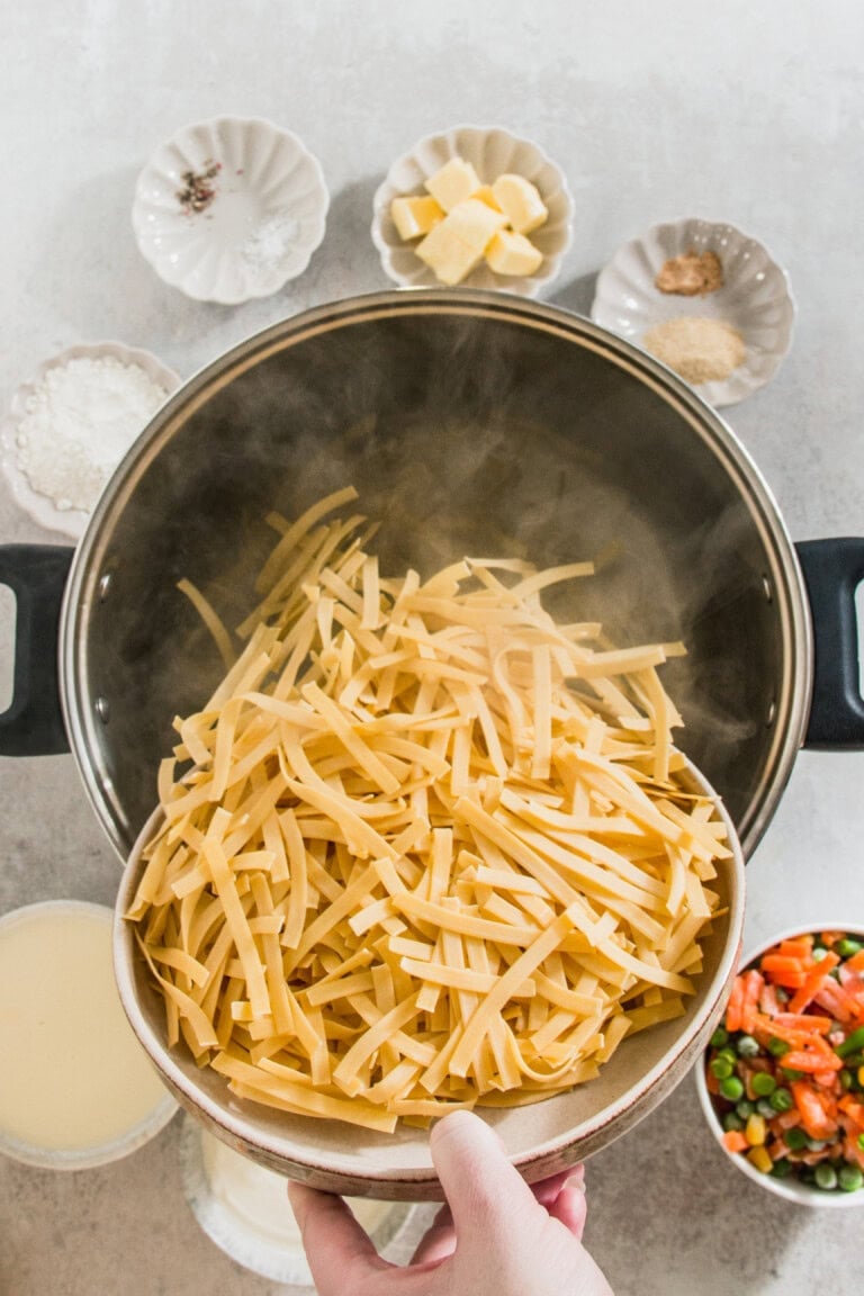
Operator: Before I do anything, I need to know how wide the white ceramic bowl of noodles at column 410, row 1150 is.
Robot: 16.1 cm
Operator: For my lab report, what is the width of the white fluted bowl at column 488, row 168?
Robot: 8.5 cm
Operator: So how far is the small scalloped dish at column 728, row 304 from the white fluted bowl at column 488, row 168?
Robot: 12.0 cm
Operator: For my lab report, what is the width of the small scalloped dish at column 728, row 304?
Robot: 8.4 cm
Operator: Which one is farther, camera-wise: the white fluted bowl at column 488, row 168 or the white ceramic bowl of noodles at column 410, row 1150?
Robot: the white fluted bowl
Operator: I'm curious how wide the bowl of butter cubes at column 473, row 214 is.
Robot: 8.4 cm
